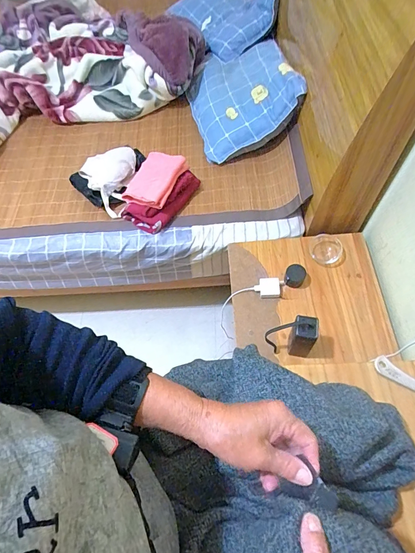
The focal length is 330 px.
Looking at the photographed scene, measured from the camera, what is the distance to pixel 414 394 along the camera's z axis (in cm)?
52.2

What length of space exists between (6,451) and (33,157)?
1337 mm

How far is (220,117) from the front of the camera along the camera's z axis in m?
1.171

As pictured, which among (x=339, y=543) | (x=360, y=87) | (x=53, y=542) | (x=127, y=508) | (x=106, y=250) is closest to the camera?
(x=53, y=542)

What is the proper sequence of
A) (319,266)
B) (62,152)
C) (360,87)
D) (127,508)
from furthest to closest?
(62,152), (319,266), (360,87), (127,508)

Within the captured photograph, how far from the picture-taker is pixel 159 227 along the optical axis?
104.6cm

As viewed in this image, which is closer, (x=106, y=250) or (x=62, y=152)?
(x=106, y=250)

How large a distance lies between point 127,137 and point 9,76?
0.462 meters

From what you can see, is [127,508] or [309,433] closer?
[127,508]

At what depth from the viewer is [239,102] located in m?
1.172

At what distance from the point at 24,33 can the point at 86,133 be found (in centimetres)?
59.5

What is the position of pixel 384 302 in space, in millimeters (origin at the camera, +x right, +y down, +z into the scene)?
(471, 70, 883)

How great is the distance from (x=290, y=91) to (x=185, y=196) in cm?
45.4

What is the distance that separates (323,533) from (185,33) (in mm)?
1476

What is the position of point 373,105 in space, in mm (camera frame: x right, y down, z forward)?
(331, -341, 672)

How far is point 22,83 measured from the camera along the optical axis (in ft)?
4.075

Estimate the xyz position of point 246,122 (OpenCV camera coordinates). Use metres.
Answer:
(0.132, -0.524, 1.139)

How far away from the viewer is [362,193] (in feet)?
2.945

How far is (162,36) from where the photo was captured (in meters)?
1.190

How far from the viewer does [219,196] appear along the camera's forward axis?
112.8 cm

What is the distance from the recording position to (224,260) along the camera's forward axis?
3.725 ft

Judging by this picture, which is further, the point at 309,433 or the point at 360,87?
the point at 360,87

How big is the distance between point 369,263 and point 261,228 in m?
0.325
